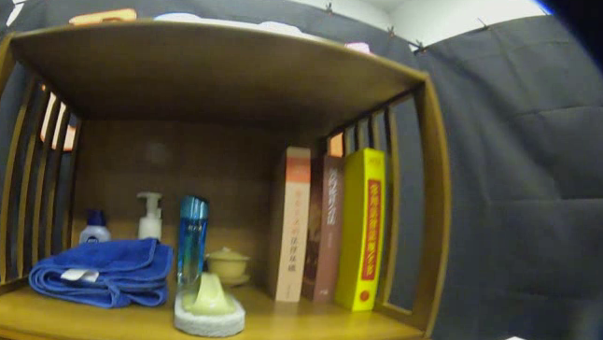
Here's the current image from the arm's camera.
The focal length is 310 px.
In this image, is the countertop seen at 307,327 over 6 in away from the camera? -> yes
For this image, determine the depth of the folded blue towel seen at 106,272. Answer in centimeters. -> The depth is 30.5 cm.
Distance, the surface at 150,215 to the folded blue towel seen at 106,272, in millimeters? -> Somewhere around 232 mm.
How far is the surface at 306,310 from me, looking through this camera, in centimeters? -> I'd say 40.3 cm.
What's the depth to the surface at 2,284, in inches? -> 8.6 in or so.
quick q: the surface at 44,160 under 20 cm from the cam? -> no
